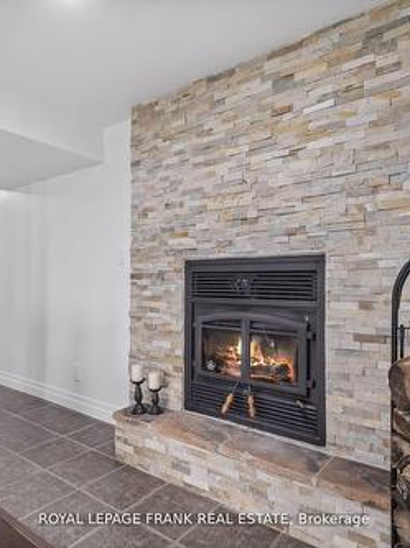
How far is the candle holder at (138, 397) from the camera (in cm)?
253.1
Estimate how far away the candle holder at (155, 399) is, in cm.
253.7
